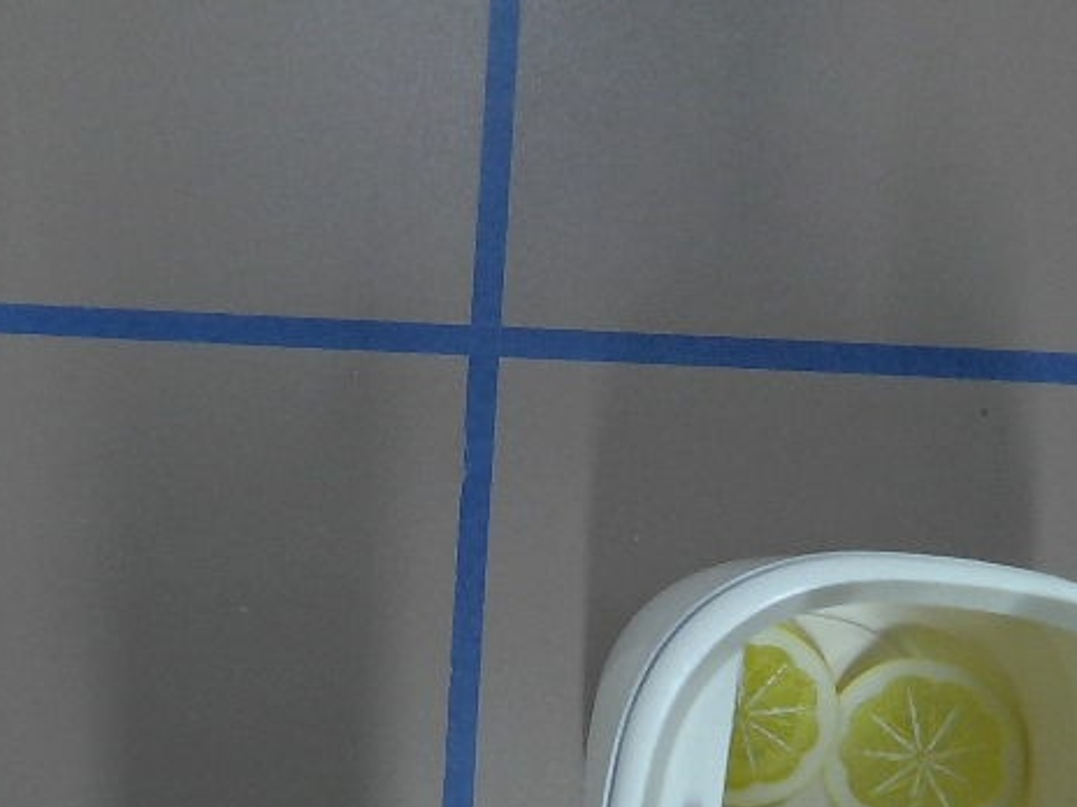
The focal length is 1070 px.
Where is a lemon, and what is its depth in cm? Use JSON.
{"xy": [785, 699], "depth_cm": 34.0}
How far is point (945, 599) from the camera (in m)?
0.217
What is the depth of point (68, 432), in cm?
35.8
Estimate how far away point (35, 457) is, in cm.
35.8
